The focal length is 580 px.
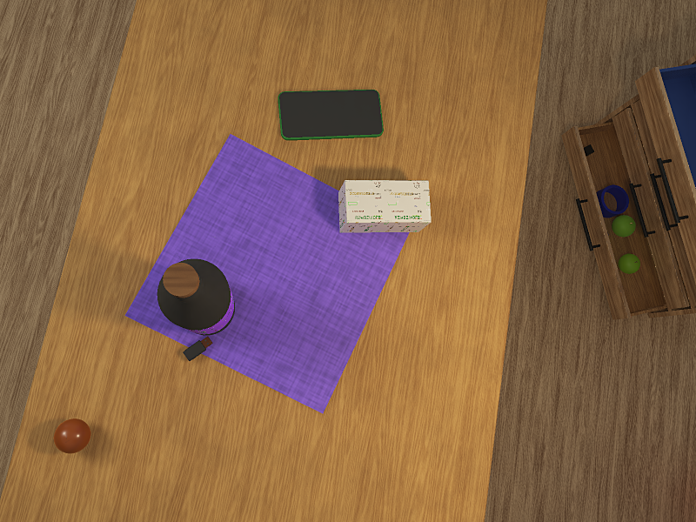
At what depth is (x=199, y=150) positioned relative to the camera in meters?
0.846

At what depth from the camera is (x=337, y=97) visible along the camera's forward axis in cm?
88.5

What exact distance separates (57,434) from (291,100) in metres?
0.554

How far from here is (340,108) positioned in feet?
2.895

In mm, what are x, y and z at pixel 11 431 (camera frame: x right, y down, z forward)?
(-855, 432, 1475)

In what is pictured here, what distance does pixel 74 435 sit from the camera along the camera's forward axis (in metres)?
0.721

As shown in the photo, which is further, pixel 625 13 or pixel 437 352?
pixel 625 13

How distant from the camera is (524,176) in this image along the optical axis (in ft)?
3.023

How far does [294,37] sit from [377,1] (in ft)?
0.497

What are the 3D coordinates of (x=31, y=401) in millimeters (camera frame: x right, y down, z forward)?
(-412, 183, 757)

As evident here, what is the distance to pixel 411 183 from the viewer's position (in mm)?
815

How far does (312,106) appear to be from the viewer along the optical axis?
0.876 meters

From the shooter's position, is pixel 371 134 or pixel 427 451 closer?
pixel 427 451

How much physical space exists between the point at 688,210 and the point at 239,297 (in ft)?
3.742

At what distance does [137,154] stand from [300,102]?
249mm

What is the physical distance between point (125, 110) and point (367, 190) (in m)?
0.370

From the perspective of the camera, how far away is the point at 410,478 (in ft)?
2.679

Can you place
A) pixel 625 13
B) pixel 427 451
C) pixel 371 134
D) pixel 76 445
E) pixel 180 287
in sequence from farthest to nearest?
pixel 625 13
pixel 371 134
pixel 427 451
pixel 76 445
pixel 180 287

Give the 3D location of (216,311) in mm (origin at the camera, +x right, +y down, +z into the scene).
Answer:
(-140, 53, 615)

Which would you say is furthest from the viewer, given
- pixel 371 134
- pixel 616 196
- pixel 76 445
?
pixel 616 196

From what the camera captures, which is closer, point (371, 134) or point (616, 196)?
point (371, 134)

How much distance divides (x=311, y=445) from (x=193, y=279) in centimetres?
38.3

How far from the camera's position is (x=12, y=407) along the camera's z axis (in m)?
1.484
